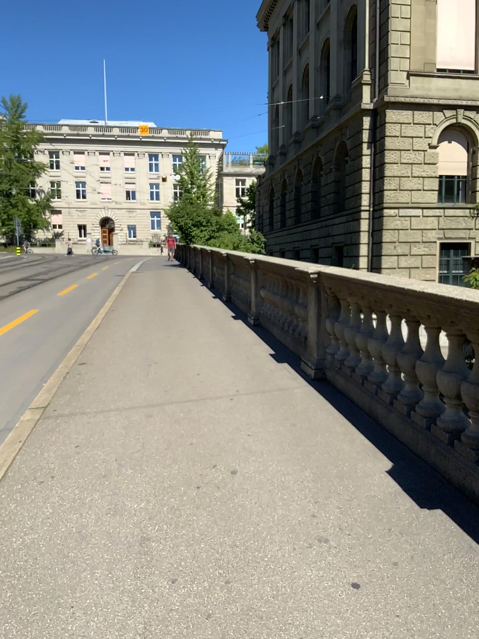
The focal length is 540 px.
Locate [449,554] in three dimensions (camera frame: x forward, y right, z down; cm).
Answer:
(233, 91, 103)

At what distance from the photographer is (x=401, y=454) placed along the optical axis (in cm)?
336

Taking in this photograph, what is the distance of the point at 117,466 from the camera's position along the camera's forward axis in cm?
336

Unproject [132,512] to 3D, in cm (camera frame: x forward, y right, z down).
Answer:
(280, -56, 101)

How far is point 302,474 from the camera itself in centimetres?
314

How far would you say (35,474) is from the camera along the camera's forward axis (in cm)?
327

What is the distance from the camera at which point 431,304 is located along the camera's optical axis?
302cm

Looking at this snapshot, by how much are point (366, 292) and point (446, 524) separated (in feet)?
5.97

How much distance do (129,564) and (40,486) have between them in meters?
1.02

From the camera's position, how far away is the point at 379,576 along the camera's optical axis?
2.20 meters

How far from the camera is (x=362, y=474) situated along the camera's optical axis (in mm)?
3104

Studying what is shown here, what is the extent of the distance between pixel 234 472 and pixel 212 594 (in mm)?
1093

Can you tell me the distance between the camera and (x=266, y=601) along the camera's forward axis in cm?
209

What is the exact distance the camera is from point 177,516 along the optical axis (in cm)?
273

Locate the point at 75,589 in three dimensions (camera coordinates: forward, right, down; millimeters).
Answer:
(2205, -680, 1114)

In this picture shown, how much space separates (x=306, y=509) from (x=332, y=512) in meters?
0.13
